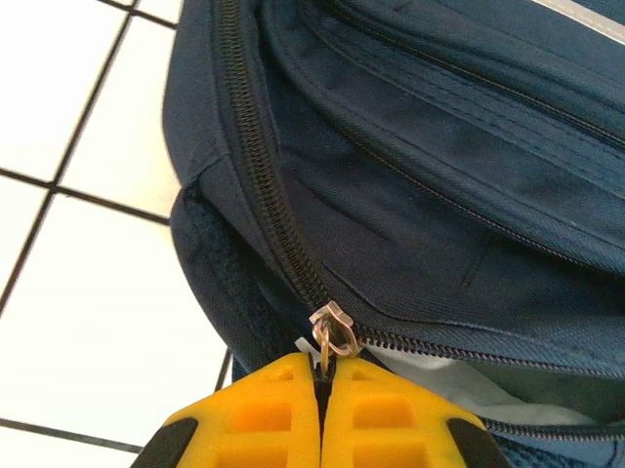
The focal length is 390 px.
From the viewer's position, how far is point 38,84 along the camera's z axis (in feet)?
0.597

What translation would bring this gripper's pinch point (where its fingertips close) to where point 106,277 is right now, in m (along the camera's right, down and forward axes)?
(-0.094, -0.015, 0.081)

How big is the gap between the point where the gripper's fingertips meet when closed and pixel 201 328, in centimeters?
10.0

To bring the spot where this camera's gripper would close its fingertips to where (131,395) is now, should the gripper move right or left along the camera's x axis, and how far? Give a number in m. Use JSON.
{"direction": "left", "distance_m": 0.081}

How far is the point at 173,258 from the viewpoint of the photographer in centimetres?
18.2

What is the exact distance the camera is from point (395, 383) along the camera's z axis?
0.249 feet

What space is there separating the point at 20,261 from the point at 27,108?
72 millimetres

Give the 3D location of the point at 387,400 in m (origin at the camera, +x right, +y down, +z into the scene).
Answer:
(0.014, 0.030, 0.071)

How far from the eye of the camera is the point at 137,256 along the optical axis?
7.05 inches

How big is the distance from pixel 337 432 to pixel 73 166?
17.8 cm

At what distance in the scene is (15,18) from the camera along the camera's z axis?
0.184 metres

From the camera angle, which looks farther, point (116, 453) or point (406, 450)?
point (116, 453)

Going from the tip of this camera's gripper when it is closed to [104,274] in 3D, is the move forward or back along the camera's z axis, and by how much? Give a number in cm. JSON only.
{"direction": "forward", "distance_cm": 8.1}

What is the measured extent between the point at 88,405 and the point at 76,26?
0.591ft

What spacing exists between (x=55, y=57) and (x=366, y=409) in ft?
0.699

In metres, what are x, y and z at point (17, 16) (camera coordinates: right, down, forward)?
(-0.141, -0.106, 0.185)

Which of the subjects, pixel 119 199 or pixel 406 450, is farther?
pixel 119 199

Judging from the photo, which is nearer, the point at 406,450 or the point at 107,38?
the point at 406,450

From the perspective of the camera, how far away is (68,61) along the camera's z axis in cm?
18.6

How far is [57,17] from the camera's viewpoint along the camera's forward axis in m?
0.188

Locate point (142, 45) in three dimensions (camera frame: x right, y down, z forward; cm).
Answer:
(-8.6, -9.8, 19.5)

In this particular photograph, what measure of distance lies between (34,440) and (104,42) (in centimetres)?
18.6

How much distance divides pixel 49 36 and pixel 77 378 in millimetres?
163

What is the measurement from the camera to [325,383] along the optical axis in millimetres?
76

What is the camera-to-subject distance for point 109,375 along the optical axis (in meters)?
0.168
